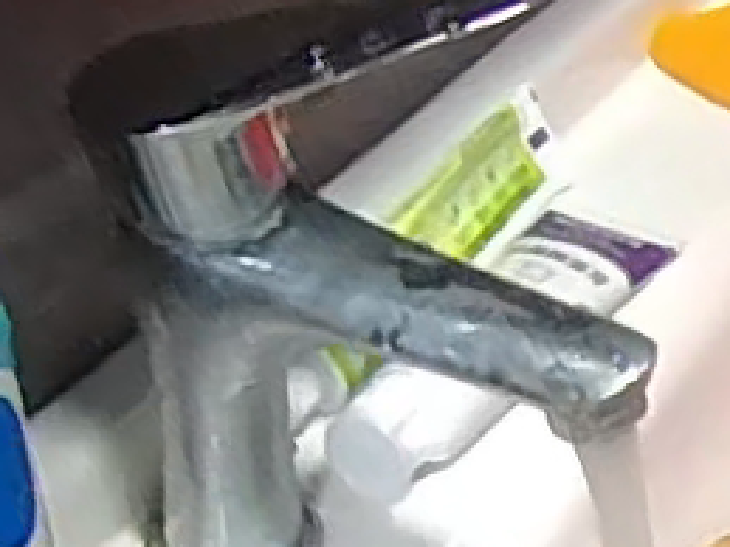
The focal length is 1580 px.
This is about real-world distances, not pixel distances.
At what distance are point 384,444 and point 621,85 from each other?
264 mm

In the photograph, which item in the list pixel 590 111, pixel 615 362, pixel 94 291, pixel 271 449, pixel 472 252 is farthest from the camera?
pixel 590 111

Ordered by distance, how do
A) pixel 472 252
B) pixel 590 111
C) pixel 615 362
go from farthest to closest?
pixel 590 111, pixel 472 252, pixel 615 362

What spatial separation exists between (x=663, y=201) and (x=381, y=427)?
0.923 ft

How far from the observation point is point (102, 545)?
1.499ft

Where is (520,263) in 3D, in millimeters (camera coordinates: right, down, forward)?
(52, -3, 527)

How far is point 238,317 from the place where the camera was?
0.38 metres

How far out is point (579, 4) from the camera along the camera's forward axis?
0.64 m

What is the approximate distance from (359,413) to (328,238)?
3.71 inches

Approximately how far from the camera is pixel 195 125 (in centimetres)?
35.4

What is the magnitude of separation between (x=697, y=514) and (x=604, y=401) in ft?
0.89

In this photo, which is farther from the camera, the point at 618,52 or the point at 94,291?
the point at 618,52

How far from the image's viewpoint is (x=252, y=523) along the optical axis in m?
0.44

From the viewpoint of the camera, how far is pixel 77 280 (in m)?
0.47

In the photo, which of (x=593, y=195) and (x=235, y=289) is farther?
(x=593, y=195)

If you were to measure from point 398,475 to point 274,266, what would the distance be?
0.11 m

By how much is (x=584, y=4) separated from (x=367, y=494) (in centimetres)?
26.5

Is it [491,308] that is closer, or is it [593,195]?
[491,308]

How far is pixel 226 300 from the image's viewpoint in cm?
37.7

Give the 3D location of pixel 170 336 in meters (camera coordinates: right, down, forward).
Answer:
(-0.048, 0.016, 0.395)

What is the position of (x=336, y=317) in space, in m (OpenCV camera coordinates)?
(-0.006, 0.010, 0.363)

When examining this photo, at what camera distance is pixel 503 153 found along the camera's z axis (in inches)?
22.41

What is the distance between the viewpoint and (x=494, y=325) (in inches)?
13.95
